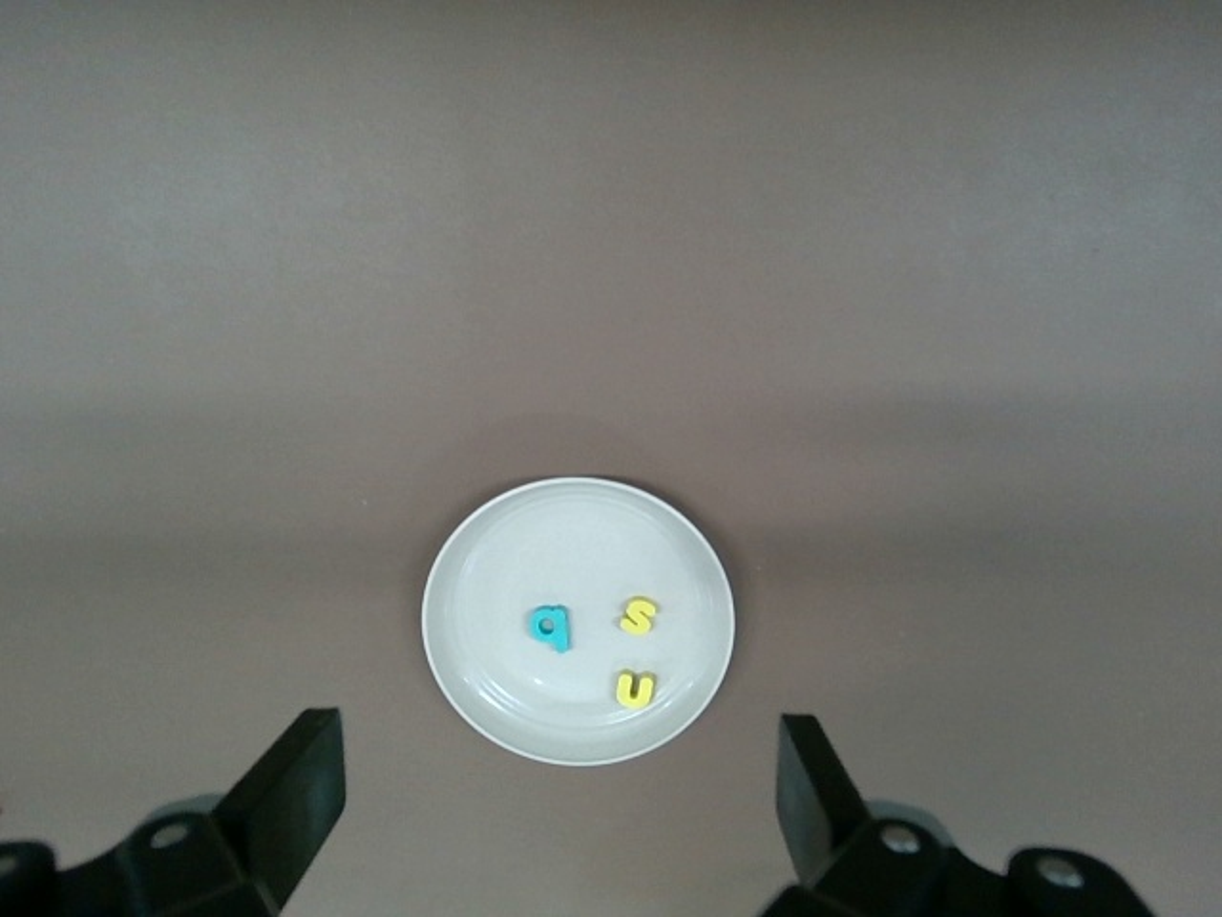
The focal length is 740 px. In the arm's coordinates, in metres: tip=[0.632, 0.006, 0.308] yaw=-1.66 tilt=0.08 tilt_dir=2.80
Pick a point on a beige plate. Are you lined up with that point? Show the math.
Beige plate: pixel (495, 669)
Going straight down, the gripper lands at: (603, 460)
Offset right in the picture ≈ -0.074 m
Offset up in the picture ≈ -0.140 m
Picture right, in the arm's axes = (cos(yaw), sin(yaw)) = (cos(-1.66), sin(-1.66)) = (-0.089, -0.996)
Picture up, in the arm's axes = (-sin(yaw), cos(yaw)) = (0.996, -0.089)
Move = offset right * picture right + offset up * picture up = -0.074 * (-0.089, -0.996) + (-0.140) * (0.996, -0.089) = (-0.133, 0.086) m
New position = tip + move = (0.632, 0.006) + (-0.133, 0.086) = (0.499, 0.092) m
Length of the move = sqrt((-0.133)^2 + 0.086^2) = 0.158 m
Lined up (within 0.02 m)? 0.158 >= 0.02, so no
